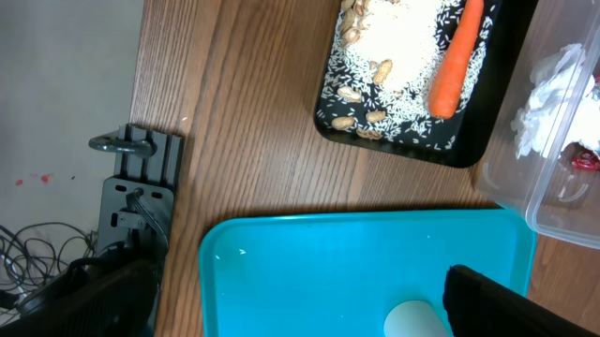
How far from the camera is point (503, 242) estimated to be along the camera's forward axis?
0.39 m

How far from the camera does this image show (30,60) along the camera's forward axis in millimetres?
1005

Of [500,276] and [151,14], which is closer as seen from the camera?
[151,14]

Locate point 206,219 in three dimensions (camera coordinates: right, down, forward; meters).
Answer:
(-0.108, 0.057, 0.347)

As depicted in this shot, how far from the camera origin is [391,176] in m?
0.36

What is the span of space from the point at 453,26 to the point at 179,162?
324 mm

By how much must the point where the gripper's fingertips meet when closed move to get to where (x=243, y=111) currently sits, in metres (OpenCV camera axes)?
(-0.061, -0.095, 0.229)

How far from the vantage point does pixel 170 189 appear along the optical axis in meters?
0.31

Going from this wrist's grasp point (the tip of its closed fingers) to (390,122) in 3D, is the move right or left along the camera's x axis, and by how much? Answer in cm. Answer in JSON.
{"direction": "right", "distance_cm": 10.0}

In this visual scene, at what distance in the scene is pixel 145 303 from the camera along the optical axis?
90 millimetres

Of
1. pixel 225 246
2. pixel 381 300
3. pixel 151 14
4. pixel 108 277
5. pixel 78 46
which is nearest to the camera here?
pixel 108 277

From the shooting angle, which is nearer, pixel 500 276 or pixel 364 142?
pixel 364 142

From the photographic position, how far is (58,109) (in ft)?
3.44

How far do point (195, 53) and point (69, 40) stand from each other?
39.79 inches

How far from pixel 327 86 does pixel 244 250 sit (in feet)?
0.69

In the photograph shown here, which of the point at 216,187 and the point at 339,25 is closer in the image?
the point at 339,25

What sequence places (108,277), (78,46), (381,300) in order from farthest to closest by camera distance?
(78,46) > (381,300) > (108,277)

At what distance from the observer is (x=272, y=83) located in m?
0.32

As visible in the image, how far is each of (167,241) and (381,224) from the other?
24.6 centimetres

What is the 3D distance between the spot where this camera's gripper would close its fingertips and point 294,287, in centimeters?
30.4

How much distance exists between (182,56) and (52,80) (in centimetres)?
103.9

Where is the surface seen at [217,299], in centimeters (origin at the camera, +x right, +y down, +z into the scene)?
(-10.2, 15.9, 37.1)

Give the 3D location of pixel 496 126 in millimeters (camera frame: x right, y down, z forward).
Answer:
(226, -50, 350)

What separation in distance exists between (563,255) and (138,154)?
0.54 meters

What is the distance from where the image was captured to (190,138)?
325mm

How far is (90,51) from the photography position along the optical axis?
3.330ft

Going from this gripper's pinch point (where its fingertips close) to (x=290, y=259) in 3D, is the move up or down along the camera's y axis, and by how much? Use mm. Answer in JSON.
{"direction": "down", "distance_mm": 76}
